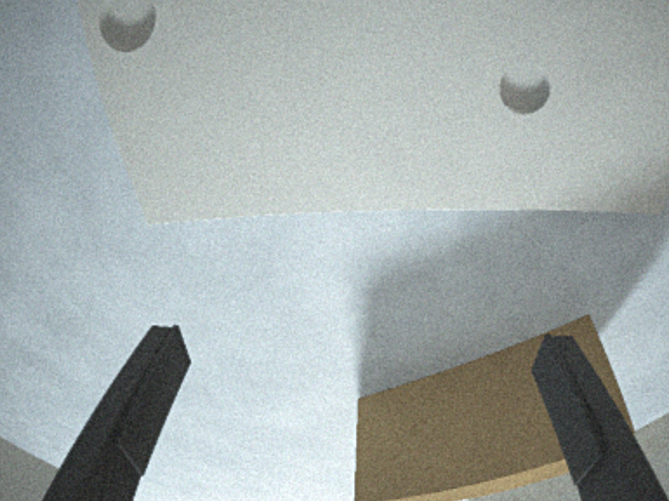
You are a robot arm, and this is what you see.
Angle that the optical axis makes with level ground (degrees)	51°
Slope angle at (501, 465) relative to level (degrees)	89°
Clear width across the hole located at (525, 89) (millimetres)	17 millimeters
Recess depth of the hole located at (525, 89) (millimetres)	5 millimeters
